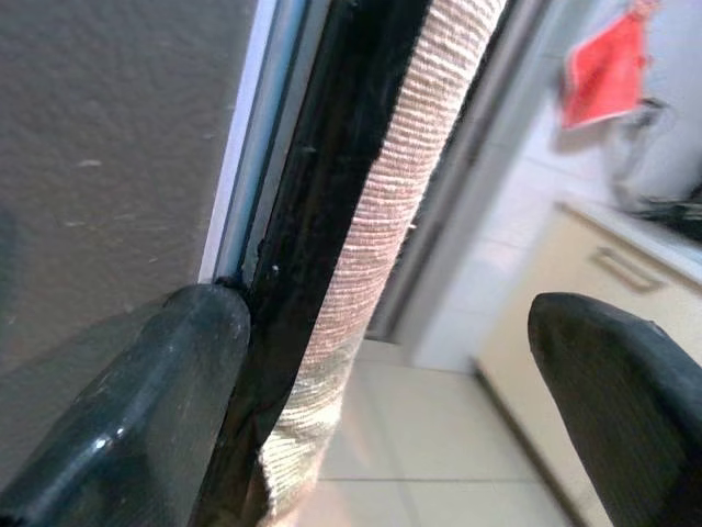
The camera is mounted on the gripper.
the surface at (x=271, y=194) depth from viewpoint (centimetres)	9
estimated depth of the black seal strip located at (x=330, y=220) (centimetres)	9
the surface at (x=256, y=485)–the surface at (x=271, y=194) distance (centimetres)	8
measured depth of the surface at (x=446, y=55) (centimetres)	8
Distance (the surface at (x=36, y=253), the surface at (x=260, y=259)) (centimetres)	4
the black seal strip located at (x=330, y=220) ↔ the surface at (x=446, y=55) distance (centimetres)	4
the surface at (x=260, y=259) z distance from camera (centimetres)	9
greater camera distance (the surface at (x=36, y=253), the surface at (x=256, y=485))	surface at (x=256, y=485)
